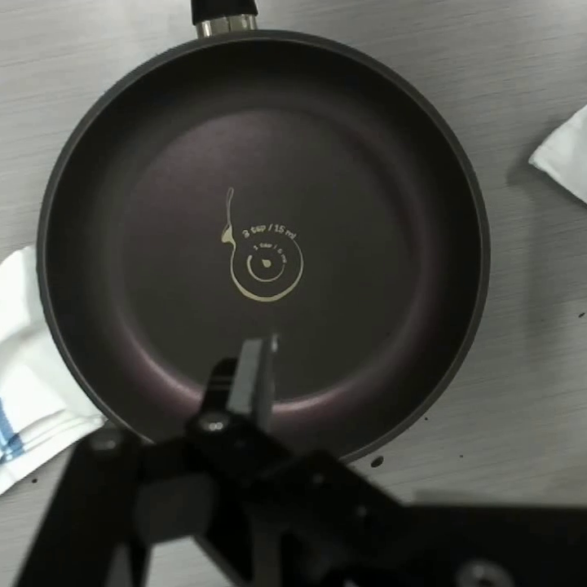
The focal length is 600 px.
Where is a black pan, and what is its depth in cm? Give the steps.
Position in the image: (263, 209)
Opposite edges: (40, 220), (487, 258)
Size in the image = √((487 - 40)² + (258 - 220)²) = 449 px
Physical size ≈ 31.7 cm
Distance = focal length × physical size / size in the image = 600 × 31.7 / 449 = 42.4 cm
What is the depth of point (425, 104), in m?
0.409
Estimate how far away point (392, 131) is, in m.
0.445
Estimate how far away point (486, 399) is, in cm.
50.6
